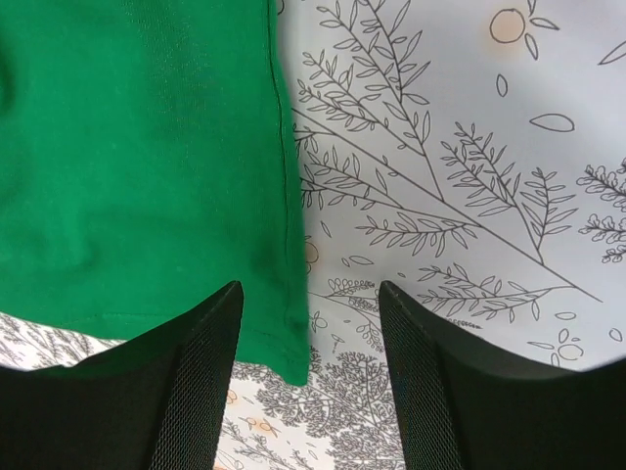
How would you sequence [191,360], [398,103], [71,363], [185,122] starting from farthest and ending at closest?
[71,363] > [185,122] > [398,103] > [191,360]

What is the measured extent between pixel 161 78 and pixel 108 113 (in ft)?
0.098

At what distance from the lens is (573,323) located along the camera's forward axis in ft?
0.447

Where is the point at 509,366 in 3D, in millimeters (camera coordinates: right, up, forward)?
(35, -23, 69)

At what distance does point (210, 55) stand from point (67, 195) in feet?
0.332

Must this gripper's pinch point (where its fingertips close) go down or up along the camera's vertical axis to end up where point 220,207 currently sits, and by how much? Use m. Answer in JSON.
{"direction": "up", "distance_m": 0.032}

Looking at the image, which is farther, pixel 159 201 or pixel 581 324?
pixel 159 201

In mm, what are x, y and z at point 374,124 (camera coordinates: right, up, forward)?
(19, 36, 121)

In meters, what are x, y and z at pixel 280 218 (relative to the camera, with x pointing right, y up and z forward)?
(-0.013, 0.008, 0.147)

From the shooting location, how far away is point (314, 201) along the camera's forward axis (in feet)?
0.462

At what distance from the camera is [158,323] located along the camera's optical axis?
0.200m

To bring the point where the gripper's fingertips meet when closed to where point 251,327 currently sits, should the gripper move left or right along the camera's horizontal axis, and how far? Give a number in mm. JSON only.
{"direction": "left", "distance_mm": 28}

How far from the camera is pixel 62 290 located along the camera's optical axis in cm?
20.6

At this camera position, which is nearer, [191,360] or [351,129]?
[191,360]

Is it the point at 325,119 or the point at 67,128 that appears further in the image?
the point at 67,128

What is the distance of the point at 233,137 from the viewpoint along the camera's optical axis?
136 millimetres

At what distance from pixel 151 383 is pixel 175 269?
0.117 meters

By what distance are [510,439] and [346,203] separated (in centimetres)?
9.4

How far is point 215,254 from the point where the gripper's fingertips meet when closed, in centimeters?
4.6

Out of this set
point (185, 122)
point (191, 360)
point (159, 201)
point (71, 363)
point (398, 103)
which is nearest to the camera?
point (191, 360)

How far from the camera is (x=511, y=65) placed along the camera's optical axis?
0.337ft

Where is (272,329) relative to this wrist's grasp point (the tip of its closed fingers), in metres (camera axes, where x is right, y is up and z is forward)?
(-0.018, -0.023, 0.031)

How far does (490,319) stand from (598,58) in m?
0.091

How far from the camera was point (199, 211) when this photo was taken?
157mm

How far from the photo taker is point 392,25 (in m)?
0.106

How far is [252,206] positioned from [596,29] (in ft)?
0.376

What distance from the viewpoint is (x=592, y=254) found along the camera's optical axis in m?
0.122
